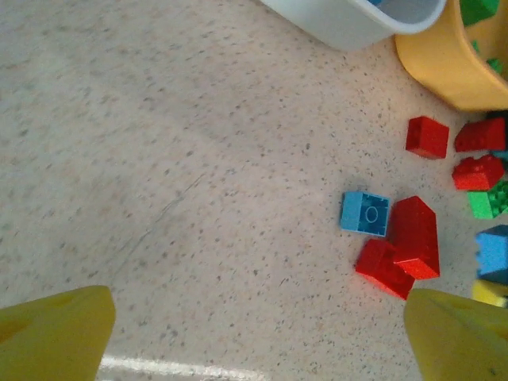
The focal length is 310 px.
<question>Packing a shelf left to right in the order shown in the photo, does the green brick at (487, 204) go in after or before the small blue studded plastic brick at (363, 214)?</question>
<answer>After</answer>
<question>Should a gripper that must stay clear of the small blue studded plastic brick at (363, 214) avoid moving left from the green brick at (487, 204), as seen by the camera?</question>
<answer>Yes</answer>
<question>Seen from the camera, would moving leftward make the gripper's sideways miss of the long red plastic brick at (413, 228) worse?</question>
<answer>Yes</answer>
